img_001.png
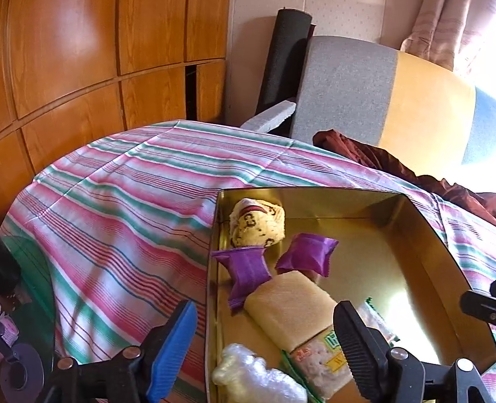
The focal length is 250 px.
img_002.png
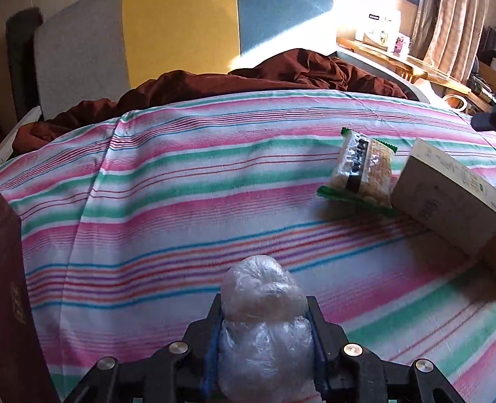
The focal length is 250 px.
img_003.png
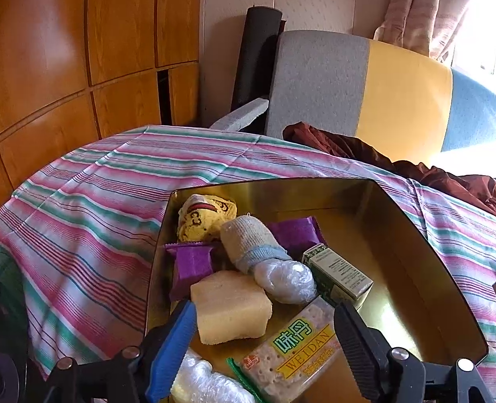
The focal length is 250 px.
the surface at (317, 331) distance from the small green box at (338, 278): 5.4 centimetres
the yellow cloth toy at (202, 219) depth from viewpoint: 25.5 centimetres
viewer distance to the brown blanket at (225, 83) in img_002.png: 34.2 centimetres
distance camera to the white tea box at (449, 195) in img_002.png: 13.5 centimetres
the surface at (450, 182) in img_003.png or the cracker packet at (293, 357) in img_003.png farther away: the surface at (450, 182) in img_003.png
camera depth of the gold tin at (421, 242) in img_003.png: 21.7 centimetres
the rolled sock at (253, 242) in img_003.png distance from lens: 22.1 centimetres
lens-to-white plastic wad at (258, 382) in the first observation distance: 13.1 centimetres
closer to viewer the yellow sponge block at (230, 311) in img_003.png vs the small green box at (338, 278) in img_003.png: the yellow sponge block
